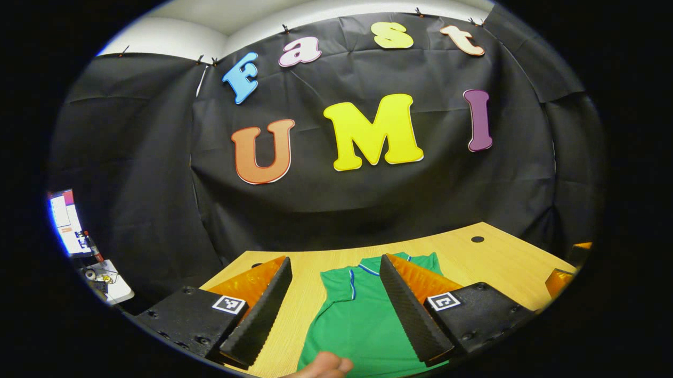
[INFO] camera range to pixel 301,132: 61.1 cm
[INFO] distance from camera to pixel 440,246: 52.5 cm
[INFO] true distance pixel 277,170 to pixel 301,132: 19.1 cm
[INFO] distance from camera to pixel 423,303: 6.5 cm
